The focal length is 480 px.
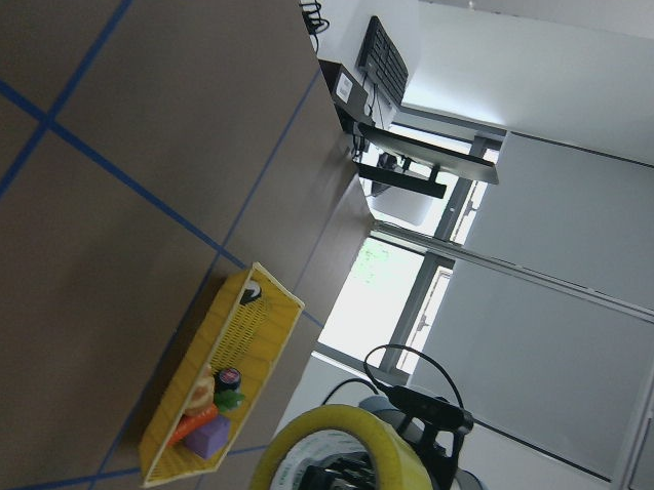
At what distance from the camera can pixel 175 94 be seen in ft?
2.047

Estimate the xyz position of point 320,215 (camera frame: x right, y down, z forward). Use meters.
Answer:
(-0.016, -0.074, 1.208)

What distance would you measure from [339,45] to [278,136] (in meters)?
0.384

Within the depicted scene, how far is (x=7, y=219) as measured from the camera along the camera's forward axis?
47.1 cm

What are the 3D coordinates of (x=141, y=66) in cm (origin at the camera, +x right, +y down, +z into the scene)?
(-21.7, -20.9, 55.6)

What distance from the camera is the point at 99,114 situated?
1.725 feet

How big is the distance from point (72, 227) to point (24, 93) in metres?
0.162

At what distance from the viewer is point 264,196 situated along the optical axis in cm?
93.3

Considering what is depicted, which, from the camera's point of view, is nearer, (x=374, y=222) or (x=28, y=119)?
(x=28, y=119)

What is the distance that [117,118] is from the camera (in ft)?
1.811

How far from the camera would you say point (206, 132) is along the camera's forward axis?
0.712 m

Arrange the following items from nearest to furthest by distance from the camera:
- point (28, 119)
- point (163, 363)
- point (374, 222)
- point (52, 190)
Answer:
point (28, 119)
point (52, 190)
point (163, 363)
point (374, 222)

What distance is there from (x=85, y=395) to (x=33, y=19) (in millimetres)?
484

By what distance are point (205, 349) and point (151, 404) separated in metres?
0.125

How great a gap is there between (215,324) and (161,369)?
4.49 inches

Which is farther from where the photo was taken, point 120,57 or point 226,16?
point 226,16

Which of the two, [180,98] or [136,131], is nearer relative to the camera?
[136,131]

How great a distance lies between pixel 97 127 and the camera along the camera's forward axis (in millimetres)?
530

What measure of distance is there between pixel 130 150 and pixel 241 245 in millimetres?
346

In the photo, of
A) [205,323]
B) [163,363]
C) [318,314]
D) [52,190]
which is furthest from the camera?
[318,314]

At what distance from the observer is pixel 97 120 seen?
1.726 feet

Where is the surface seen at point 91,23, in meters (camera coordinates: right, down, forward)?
(-0.237, -0.224, 0.479)

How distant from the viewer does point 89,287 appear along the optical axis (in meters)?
0.603
